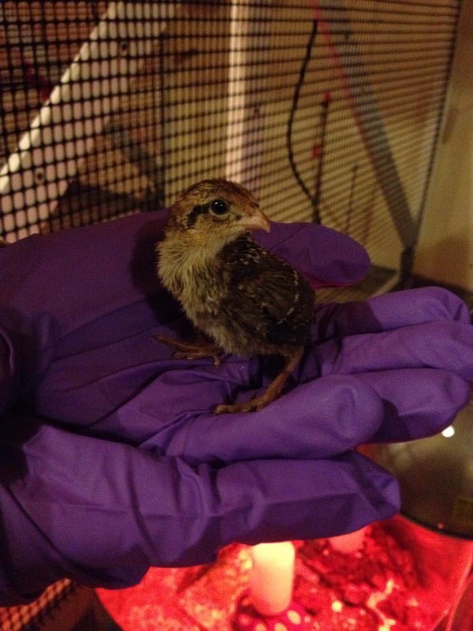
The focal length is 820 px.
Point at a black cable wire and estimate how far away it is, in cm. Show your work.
Position in the image: (292, 122)
Edges: (315, 20), (315, 221)
Size in the image = 221 - 20 = 201 px
True size ≈ 22.0 cm
Distance = focal length * true size / size in the image = 820 * 22.0 / 201 = 89.8 cm
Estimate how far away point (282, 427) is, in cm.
47.1
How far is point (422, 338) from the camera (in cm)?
54.1
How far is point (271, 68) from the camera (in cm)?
89.1
